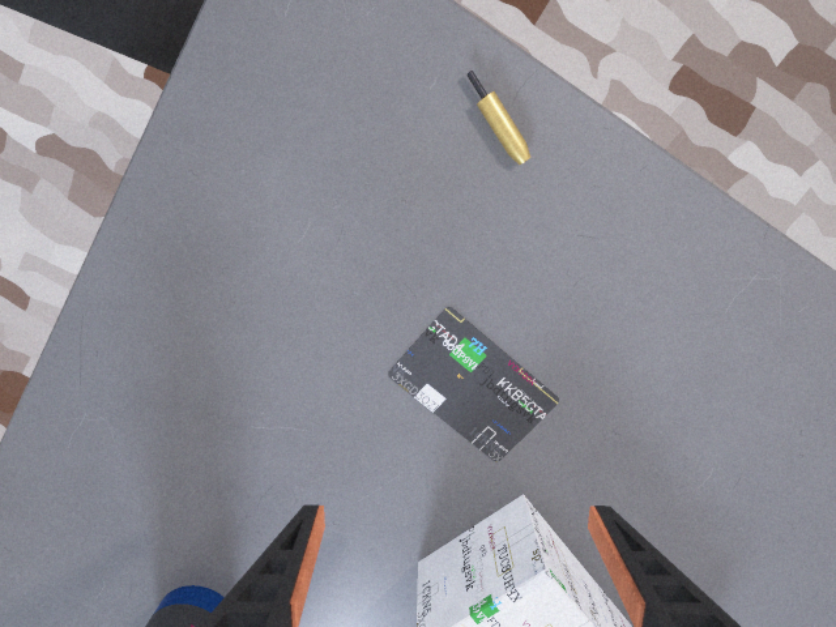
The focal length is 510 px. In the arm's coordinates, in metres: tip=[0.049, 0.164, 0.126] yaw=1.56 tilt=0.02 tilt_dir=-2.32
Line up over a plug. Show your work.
Plug: at (500, 123)
Where the gripper would land: (444, 375)
Gap right in the image ≈ 0.026 m
Gap up in the image ≈ 0.133 m
Image right, in the arm's axes = (cos(yaw), sin(yaw)) = (cos(1.56), sin(1.56)) = (0.011, 1.000)
Image up, in the arm's axes = (-sin(yaw), cos(yaw)) = (-1.000, 0.011)
Move = gap right × image right + gap up × image up = 0.026 × (0.011, 1.000) + 0.133 × (-1.000, 0.011) = (-0.133, 0.027) m
Target = tip + move = (0.049, 0.164) + (-0.133, 0.027) = (-0.084, 0.191) m
Distance to move = √((-0.133)² + 0.027²) = 0.136 m
Lined up to begin with (within 0.02 m)? 0.136 ≥ 0.02, so no
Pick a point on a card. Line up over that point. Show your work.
Card: at (473, 384)
Where the gripper would land: (444, 375)
Gap right in the image ≈ 0.017 m
Gap up in the image ≈ -0.006 m
Image right, in the arm's axes = (cos(yaw), sin(yaw)) = (cos(1.56), sin(1.56)) = (0.011, 1.000)
Image up, in the arm's axes = (-sin(yaw), cos(yaw)) = (-1.000, 0.011)
Move = gap right × image right + gap up × image up = 0.017 × (0.011, 1.000) + (-0.006) × (-1.000, 0.011) = (0.006, 0.017) m
Target = tip + move = (0.049, 0.164) + (0.006, 0.017) = (0.055, 0.181) m
Distance to move = √(0.006² + 0.017²) = 0.018 m
Lined up to begin with (within 0.02 m)? 0.018 < 0.02, so yes
